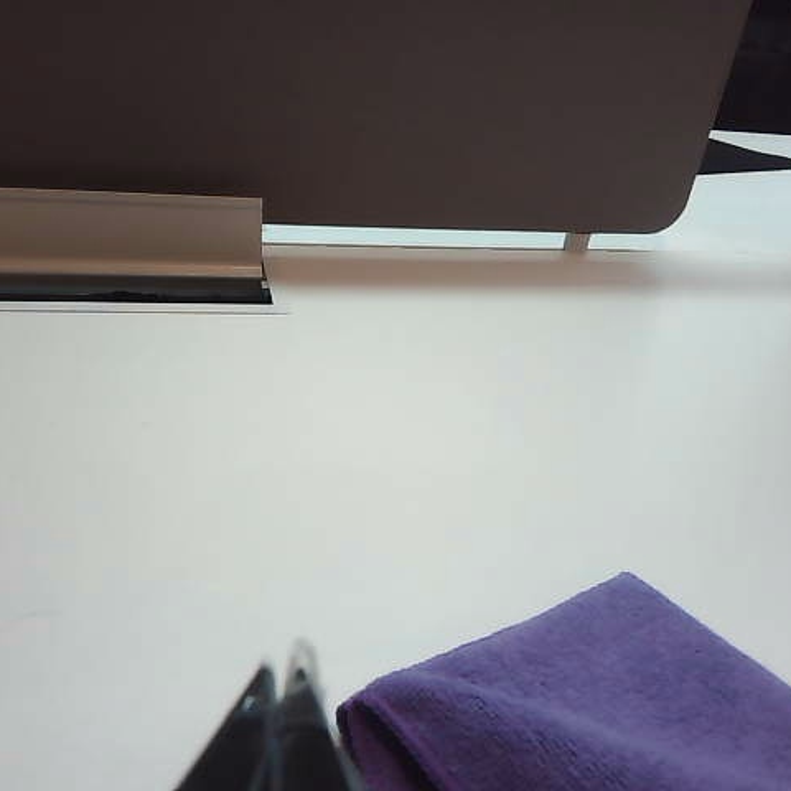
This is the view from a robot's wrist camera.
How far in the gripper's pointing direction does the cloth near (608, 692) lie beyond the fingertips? The cloth near (608, 692) is 11.3 centimeters ahead.
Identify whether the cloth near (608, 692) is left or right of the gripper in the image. The answer is right.
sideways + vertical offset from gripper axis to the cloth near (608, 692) It's 9.6 centimeters to the right and 13.4 centimeters down in the gripper's frame.
